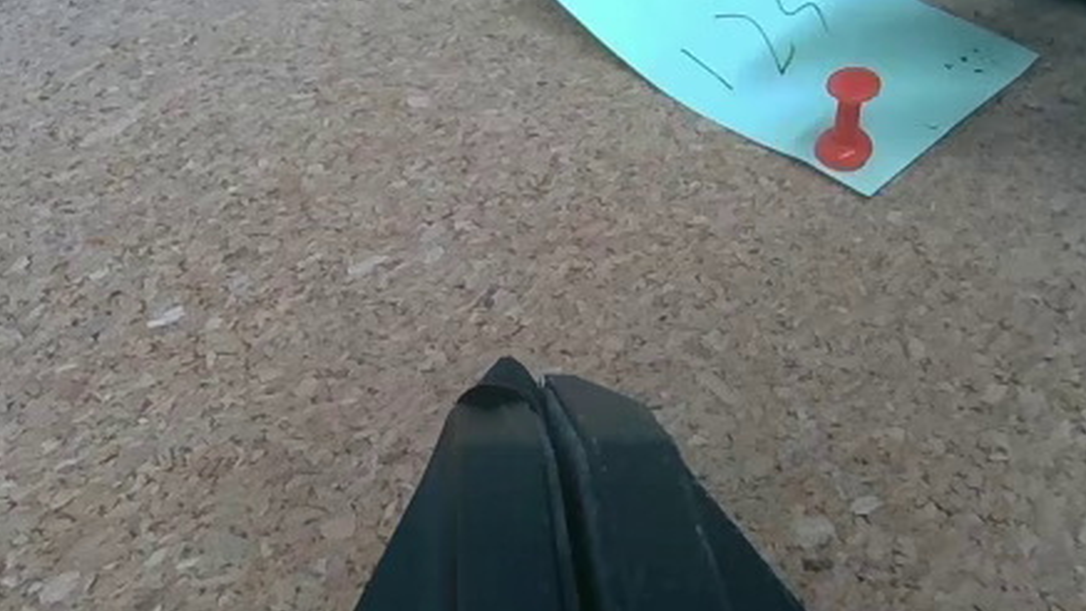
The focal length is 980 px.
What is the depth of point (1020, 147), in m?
0.141
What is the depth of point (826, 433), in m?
0.108
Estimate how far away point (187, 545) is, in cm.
9.9
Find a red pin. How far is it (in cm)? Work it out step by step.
Position in the image: (846, 120)
Edge pixels: (841, 169), (854, 68)
Apparent size = √((854 - 841)² + (169 - 68)²) = 102 px
Real size ≈ 1.4 cm
Depth = focal length × real size / apparent size = 980 × 1.4 / 102 = 13.5 cm
